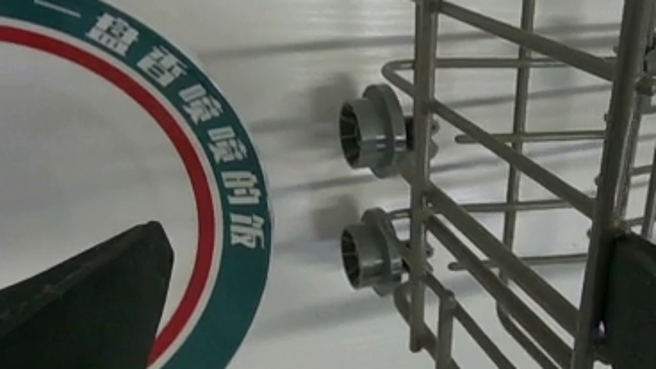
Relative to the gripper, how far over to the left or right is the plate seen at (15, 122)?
12.2cm left
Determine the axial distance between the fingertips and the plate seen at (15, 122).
7.5cm
